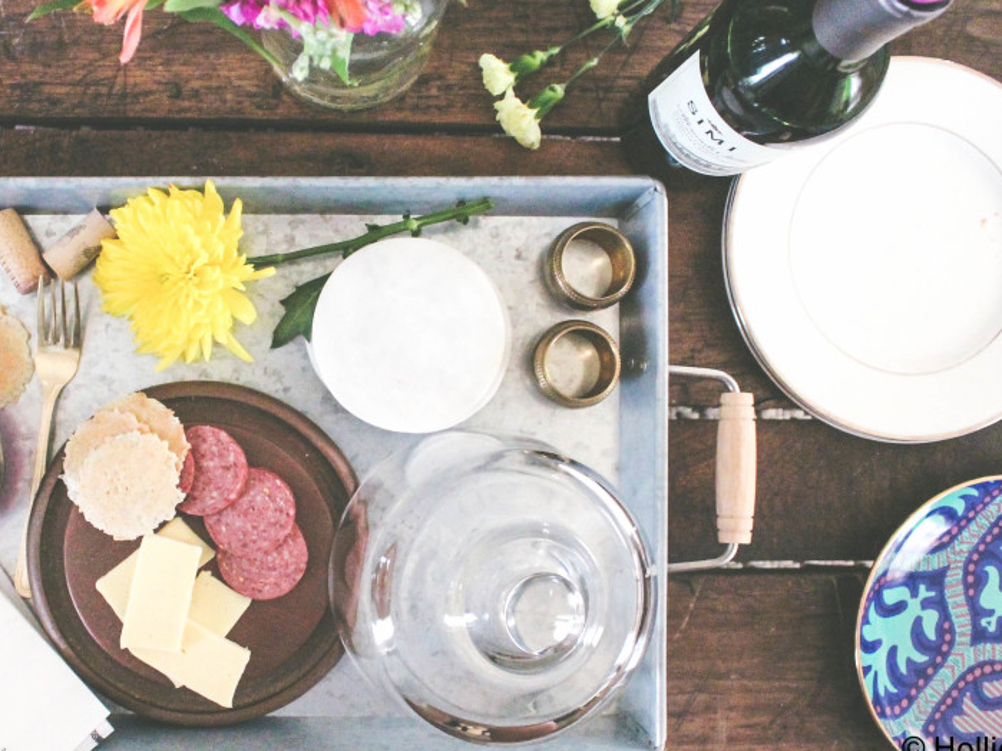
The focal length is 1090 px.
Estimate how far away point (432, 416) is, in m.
0.575
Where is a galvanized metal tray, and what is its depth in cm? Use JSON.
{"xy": [288, 377], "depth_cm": 62.0}
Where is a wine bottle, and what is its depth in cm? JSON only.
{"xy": [793, 56], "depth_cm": 49.0}
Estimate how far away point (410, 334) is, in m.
0.576
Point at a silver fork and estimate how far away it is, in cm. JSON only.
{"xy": [52, 381], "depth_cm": 61.1}
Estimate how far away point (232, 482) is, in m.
0.590
